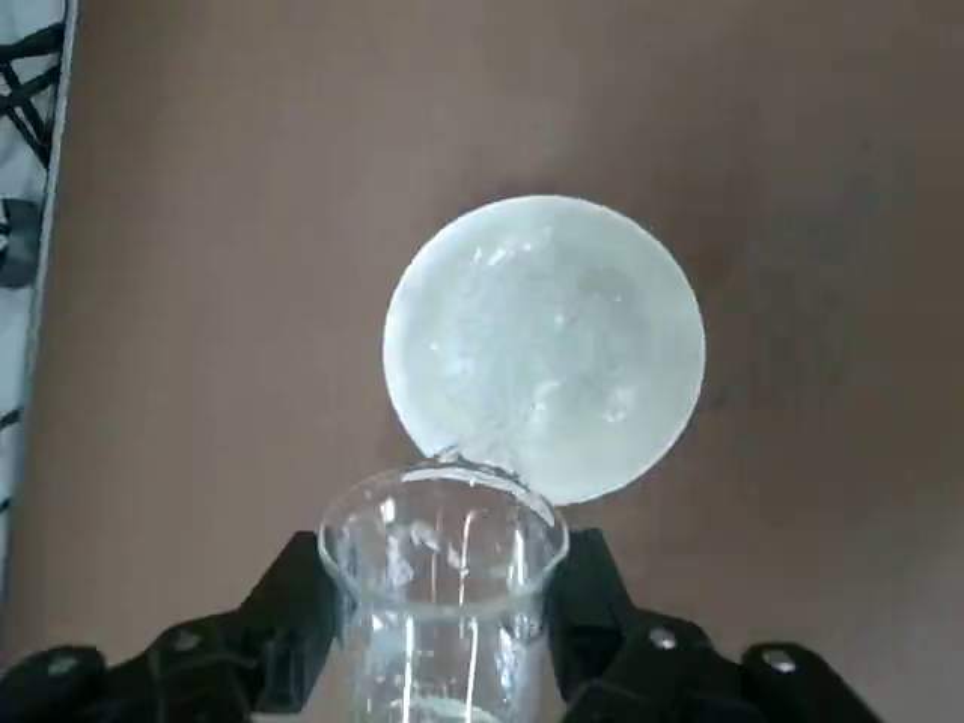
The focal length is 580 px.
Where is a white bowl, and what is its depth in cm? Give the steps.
Pixel: (544, 353)
Edge pixels: (396, 286), (696, 398)
Span in pixels = √((696 - 396)² + (398 - 286)²) = 320 px
Actual span ≈ 11.7 cm
Depth = focal length × actual span / span in pixels = 580 × 11.7 / 320 = 21.2 cm
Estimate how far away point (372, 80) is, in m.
0.24
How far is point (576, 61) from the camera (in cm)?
23.0
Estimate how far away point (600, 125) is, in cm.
23.6
